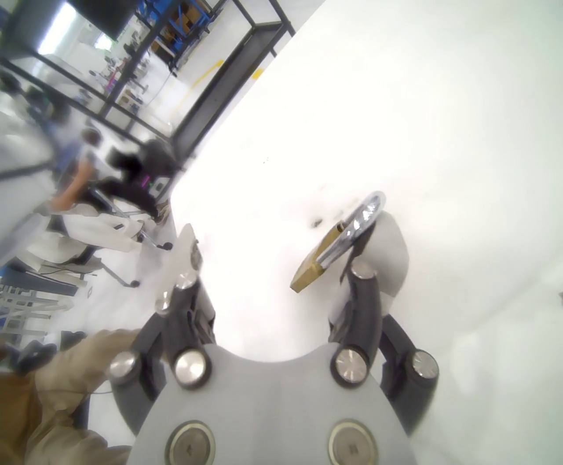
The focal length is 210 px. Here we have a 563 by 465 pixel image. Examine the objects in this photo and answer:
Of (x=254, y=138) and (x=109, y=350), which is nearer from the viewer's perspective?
(x=254, y=138)

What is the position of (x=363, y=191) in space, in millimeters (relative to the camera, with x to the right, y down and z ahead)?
(66, -24, 162)

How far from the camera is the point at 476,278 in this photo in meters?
0.10

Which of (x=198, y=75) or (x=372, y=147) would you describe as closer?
(x=372, y=147)

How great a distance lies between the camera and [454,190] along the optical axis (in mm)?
125

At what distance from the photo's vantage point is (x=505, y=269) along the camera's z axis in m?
0.10

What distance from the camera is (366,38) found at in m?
0.22

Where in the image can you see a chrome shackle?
(363, 216)

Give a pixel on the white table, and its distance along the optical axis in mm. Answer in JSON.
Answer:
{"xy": [418, 109], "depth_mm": 157}

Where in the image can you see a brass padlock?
[313,266]

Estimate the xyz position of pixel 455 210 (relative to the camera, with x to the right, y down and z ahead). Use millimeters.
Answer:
(106, -7, 121)

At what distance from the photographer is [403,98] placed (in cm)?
16.8

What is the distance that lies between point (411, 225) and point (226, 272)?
6.82 inches

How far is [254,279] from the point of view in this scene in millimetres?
195

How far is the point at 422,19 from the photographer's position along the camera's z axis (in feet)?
0.59

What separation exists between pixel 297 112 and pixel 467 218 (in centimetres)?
20.4

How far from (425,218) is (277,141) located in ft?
0.59

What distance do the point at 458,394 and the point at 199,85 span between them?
2.88m

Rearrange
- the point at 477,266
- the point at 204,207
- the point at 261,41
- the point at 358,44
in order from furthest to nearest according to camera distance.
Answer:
1. the point at 261,41
2. the point at 204,207
3. the point at 358,44
4. the point at 477,266

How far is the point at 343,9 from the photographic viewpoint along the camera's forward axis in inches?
10.41
